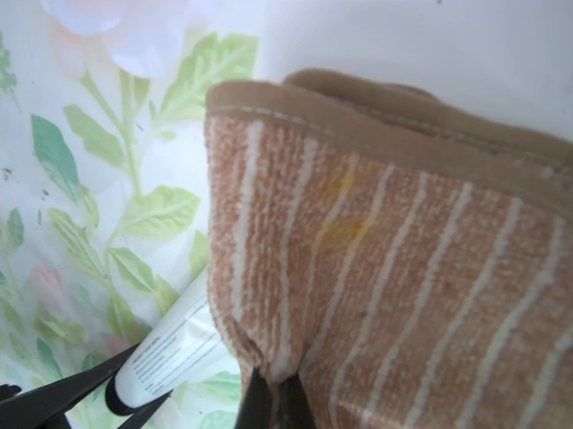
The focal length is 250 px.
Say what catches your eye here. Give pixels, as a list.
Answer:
- striped cloth (425, 279)

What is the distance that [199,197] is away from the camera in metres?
0.130

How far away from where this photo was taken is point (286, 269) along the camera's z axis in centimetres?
7.9

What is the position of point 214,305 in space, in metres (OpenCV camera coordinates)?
(-0.023, 0.027, 0.079)

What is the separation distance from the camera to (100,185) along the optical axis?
0.146 m

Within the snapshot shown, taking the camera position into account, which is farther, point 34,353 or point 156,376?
point 34,353

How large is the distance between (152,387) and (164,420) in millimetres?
81

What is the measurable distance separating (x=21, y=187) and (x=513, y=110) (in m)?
0.272

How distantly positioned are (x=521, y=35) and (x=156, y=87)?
142 mm

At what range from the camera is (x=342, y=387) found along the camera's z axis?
83mm

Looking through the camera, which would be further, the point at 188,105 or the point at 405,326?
the point at 188,105

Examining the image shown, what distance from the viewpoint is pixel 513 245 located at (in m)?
0.075

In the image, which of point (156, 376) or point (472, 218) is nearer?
point (472, 218)

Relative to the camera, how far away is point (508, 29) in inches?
3.30

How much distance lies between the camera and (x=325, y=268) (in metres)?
0.084

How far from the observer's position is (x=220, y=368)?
0.159 meters

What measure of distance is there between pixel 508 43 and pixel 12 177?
0.276 m

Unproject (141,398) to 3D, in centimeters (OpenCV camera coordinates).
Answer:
(-8.6, 10.1, 14.2)
